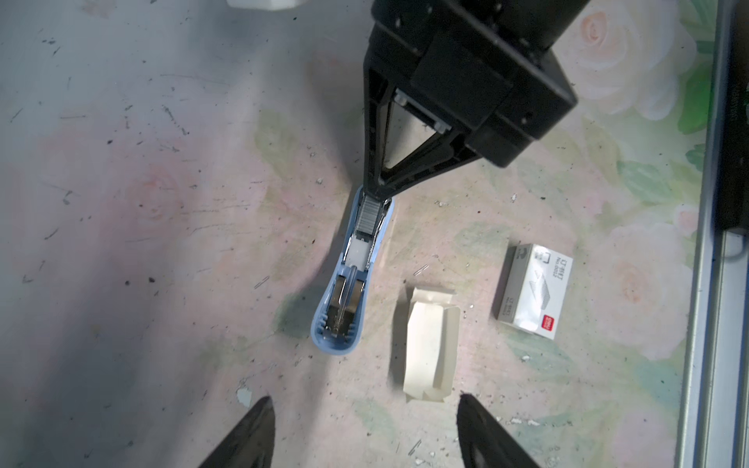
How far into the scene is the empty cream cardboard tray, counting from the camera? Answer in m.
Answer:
0.183 meters
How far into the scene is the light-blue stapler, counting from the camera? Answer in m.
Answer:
0.172 meters
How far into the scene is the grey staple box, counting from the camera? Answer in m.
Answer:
0.175 meters
